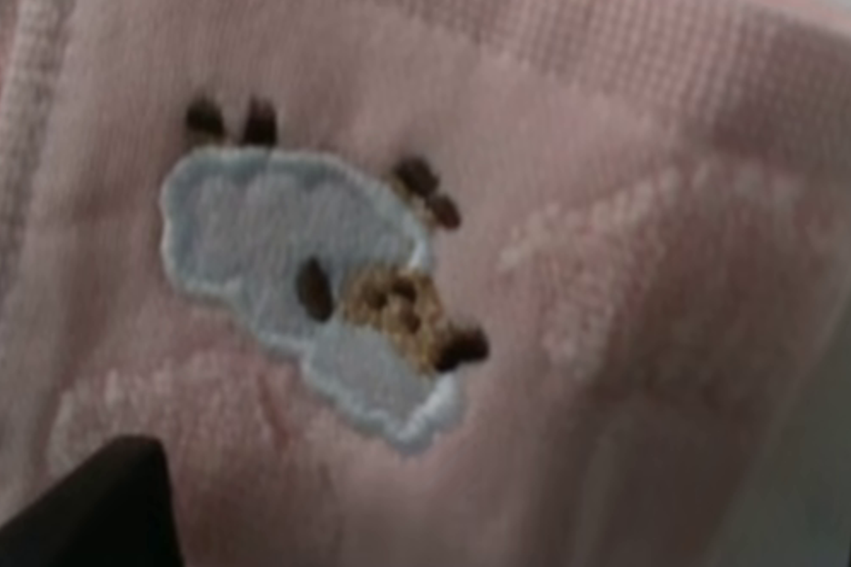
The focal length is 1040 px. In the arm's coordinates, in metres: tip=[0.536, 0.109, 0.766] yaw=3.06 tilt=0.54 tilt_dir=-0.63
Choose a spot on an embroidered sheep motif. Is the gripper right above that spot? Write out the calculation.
Embroidered sheep motif: pixel (327, 289)
Going straight down, the gripper lands at: (512, 452)
Gap right in the image ~ -0.021 m
Gap up in the image ~ 0.019 m
Image right, in the arm's axes = (cos(yaw), sin(yaw)) = (cos(3.06), sin(3.06)) = (-0.997, 0.082)
Image up, in the arm's axes = (-sin(yaw), cos(yaw)) = (-0.082, -0.997)
Move = gap right * image right + gap up * image up = -0.021 * (-0.997, 0.082) + 0.019 * (-0.082, -0.997) = (0.019, -0.021) m
Goal = tip + move = (0.536, 0.109) + (0.019, -0.021) = (0.555, 0.088) m
Length of the move = sqrt(0.019**2 + (-0.021)**2) = 0.028 m
Lined up (within 0.02 m)? 0.028 >= 0.02, so no
